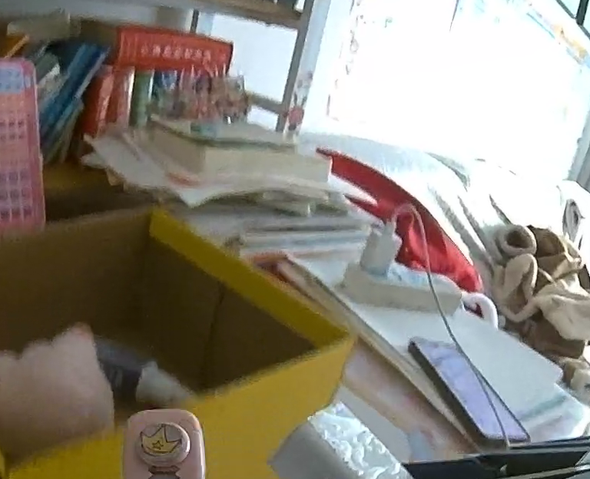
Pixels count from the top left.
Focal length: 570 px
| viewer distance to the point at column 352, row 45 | 4.7 ft |
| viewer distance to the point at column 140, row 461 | 0.4 ft |
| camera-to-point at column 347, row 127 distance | 5.0 ft |
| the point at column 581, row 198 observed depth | 8.8 ft |
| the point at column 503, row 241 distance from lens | 5.8 ft |
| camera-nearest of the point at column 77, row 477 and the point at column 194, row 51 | the point at column 77, row 477 |
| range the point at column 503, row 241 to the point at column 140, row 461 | 5.9 ft |
